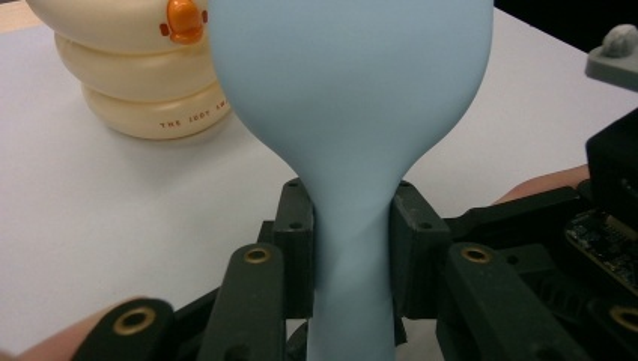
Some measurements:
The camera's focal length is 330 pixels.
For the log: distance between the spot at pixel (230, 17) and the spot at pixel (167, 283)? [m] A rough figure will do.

0.15

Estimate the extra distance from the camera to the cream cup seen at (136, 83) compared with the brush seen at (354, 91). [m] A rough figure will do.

0.10

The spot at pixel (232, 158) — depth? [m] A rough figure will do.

0.23

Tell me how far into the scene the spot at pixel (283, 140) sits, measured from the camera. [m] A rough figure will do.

0.08

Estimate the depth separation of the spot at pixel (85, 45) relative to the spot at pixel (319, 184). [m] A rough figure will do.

0.08

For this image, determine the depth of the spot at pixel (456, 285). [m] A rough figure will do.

0.06

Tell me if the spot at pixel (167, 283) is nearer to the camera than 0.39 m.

Yes

